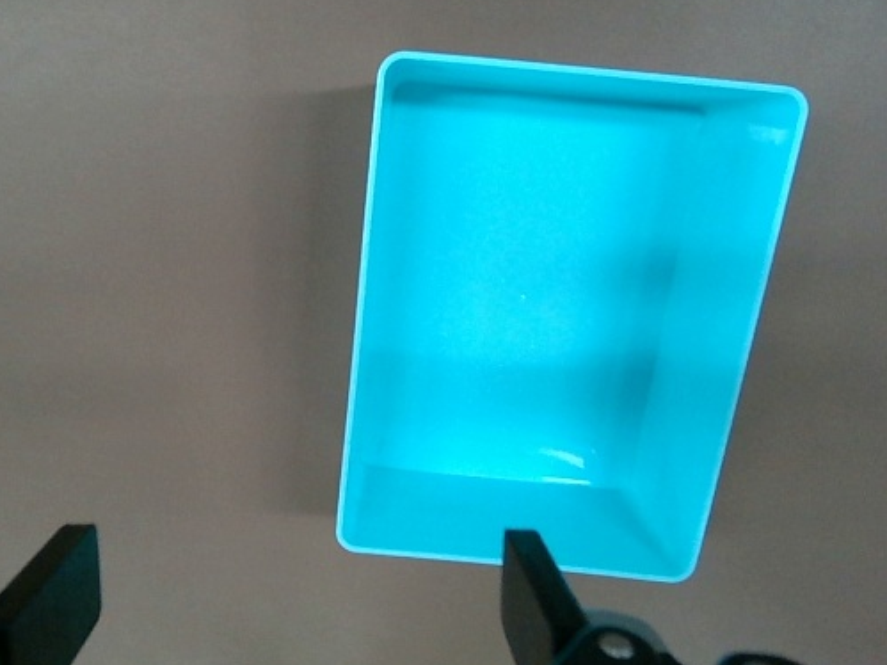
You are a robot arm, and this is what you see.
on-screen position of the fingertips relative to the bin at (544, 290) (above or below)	Below.
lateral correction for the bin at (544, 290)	Right.
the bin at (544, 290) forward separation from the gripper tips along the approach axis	31 cm.
